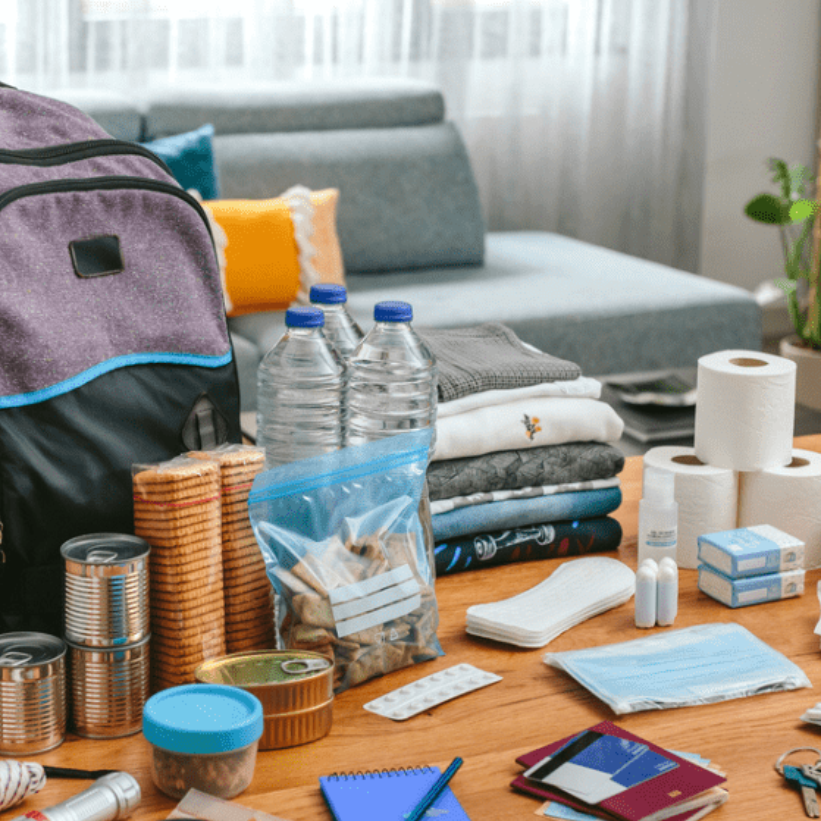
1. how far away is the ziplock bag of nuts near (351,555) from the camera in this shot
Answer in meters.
1.844 meters
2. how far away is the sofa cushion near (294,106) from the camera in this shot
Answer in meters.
4.565 meters
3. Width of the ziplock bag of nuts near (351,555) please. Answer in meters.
0.128 meters
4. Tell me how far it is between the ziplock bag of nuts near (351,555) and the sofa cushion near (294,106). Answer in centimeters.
283.3 centimeters
